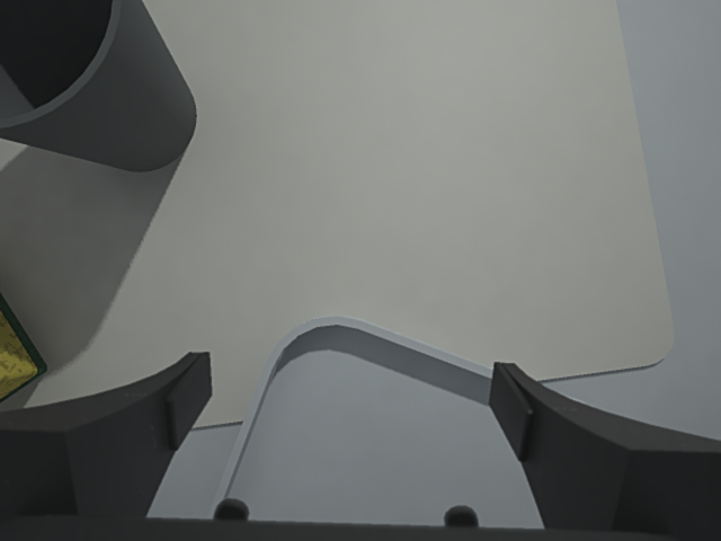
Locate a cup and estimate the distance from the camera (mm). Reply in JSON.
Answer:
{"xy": [110, 98], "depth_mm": 151}

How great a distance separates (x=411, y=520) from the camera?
21.6cm

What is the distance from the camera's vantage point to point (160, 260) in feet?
0.747

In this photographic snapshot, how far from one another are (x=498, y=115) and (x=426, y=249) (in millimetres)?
85

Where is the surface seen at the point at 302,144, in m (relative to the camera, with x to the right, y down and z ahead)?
(-0.032, -0.070, 0.230)

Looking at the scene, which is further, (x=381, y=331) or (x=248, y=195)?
(x=248, y=195)

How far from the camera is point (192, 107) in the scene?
0.728 ft

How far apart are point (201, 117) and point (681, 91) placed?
26.8 centimetres

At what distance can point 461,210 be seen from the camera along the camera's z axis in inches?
8.94

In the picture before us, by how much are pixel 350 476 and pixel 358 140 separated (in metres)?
0.181

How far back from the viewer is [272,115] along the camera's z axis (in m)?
0.231

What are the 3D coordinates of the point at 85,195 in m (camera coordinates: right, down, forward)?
(-0.153, -0.042, 0.230)

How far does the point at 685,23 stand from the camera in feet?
0.766

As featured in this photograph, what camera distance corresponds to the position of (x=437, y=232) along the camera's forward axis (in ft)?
0.743

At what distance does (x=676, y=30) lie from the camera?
9.18 inches

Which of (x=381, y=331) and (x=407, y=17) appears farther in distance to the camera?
(x=407, y=17)

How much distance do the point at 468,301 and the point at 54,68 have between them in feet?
0.792
